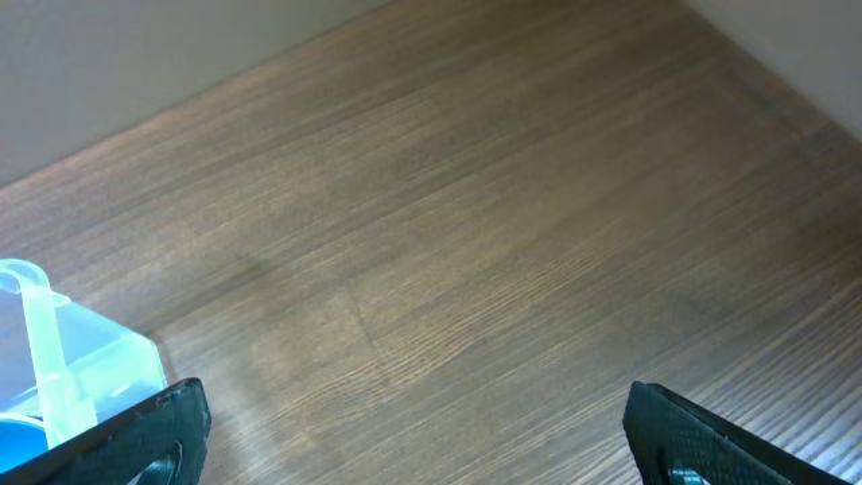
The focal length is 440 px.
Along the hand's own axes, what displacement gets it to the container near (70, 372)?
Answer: 19.6 centimeters to the left; 9.3 centimeters down; 11.3 centimeters forward
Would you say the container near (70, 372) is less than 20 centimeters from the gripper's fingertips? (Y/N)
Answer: N
